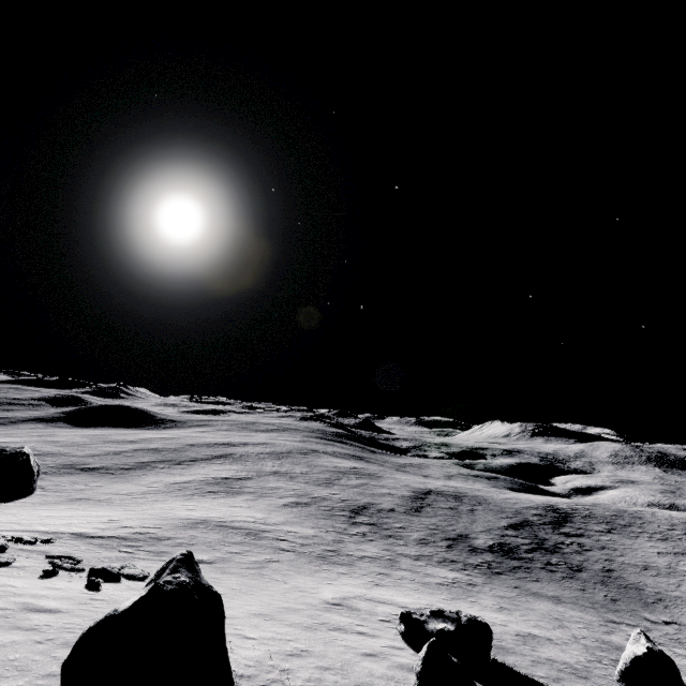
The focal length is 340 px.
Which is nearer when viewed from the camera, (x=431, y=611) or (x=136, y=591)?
(x=136, y=591)

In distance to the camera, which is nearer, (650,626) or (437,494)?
(650,626)

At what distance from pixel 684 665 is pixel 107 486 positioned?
2317 inches

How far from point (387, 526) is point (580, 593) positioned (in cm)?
1705

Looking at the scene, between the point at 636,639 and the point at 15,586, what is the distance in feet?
76.6

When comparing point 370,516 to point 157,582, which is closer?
point 157,582

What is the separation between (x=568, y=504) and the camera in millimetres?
56031

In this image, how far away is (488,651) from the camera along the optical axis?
13141 mm

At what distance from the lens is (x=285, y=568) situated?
20.3m

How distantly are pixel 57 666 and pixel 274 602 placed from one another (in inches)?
361

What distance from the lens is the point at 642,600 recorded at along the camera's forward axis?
27.8m

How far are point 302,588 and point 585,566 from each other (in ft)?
102

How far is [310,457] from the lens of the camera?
260ft

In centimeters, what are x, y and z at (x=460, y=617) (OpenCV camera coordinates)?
(468, 1096, 1367)

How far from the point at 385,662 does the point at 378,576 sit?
12826 mm

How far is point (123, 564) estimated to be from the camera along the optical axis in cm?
1585

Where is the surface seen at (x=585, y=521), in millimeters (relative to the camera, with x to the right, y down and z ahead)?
(33334, 24503, 47094)

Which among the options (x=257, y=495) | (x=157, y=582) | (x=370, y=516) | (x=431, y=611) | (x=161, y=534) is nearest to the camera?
(x=157, y=582)

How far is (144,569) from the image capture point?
16359 mm

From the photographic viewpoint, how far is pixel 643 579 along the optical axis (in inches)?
1240

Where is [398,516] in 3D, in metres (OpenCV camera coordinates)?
(6.62, 20.77, 41.16)

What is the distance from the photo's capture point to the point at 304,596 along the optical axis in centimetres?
1656

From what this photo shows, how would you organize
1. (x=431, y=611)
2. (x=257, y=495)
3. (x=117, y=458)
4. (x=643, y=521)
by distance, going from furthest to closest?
1. (x=117, y=458)
2. (x=643, y=521)
3. (x=257, y=495)
4. (x=431, y=611)
